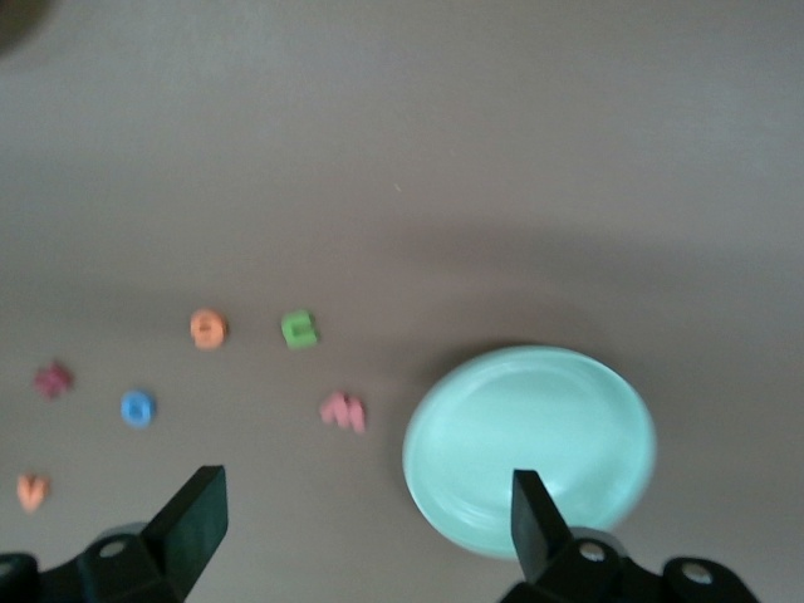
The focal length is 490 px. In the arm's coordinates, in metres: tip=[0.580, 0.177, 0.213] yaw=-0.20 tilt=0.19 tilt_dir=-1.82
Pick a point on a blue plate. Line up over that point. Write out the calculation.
Blue plate: at (548, 411)
Where the gripper would land: (390, 297)
Offset right in the image: about 0.126 m
Offset up in the image: about -0.097 m
Image right, in the arm's axes = (cos(yaw), sin(yaw)) = (cos(-0.20), sin(-0.20)) = (0.980, -0.199)
Image up, in the arm's axes = (-sin(yaw), cos(yaw)) = (0.199, 0.980)
Move = offset right * image right + offset up * image up = 0.126 * (0.980, -0.199) + (-0.097) * (0.199, 0.980) = (0.104, -0.120) m
Target = tip + move = (0.580, 0.177) + (0.104, -0.120) = (0.684, 0.057) m
Length of the move = sqrt(0.104^2 + (-0.120)^2) = 0.159 m
Lined up before the move (within 0.02 m)? 0.159 >= 0.02, so no
